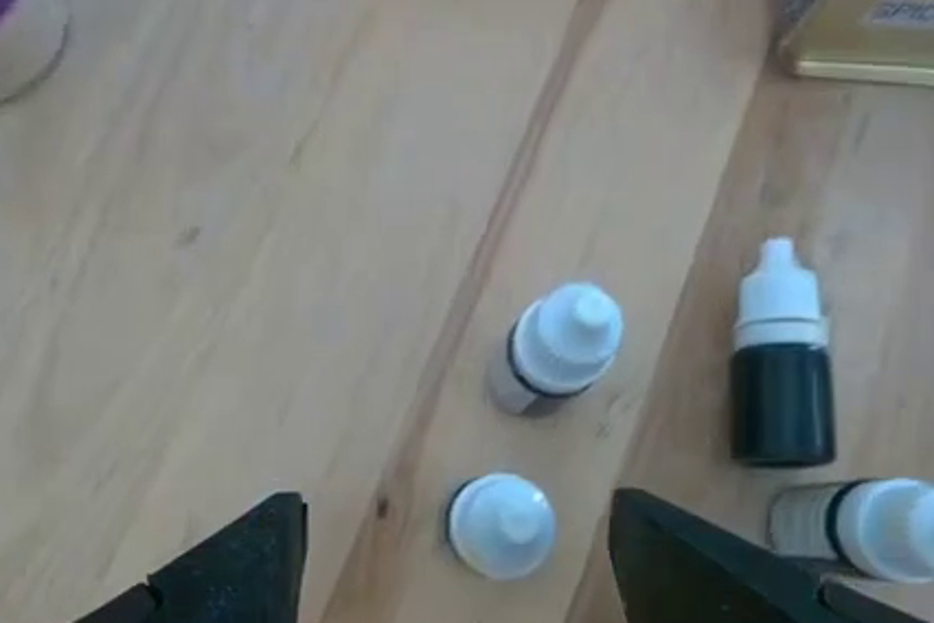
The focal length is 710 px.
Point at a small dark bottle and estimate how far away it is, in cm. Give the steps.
Position in the image: (783, 384)
Edge pixels: (782, 240), (782, 466)
Size in pixels = 466 − 240 = 226 px
Real size ≈ 4.9 cm
Distance from the camera = focal length × real size / size in pixels = 710 × 4.9 / 226 = 15.4 cm
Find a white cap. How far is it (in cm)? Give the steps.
Position in the image: (500, 507)
Edge pixels: (464, 487), (540, 563)
Size in pixels = √((540 − 464)² + (563 − 487)²) = 107 px
Real size ≈ 2.0 cm
Distance from the camera = focal length × real size / size in pixels = 710 × 2.0 / 107 = 13.3 cm
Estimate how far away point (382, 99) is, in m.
0.17
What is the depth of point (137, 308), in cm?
16.2
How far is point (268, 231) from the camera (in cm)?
16.5
